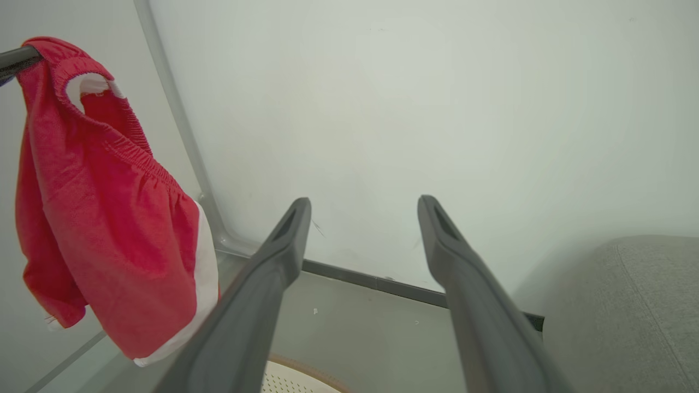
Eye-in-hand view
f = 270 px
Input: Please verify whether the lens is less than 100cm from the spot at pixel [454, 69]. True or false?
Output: True
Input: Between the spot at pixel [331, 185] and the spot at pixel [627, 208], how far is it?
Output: About 52.4cm.
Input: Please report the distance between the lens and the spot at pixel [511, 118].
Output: It's about 41.5cm away.
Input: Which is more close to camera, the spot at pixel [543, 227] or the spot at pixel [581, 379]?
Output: The spot at pixel [581, 379] is closest.
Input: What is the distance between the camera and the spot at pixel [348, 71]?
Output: The spot at pixel [348, 71] sits about 48.1cm away.
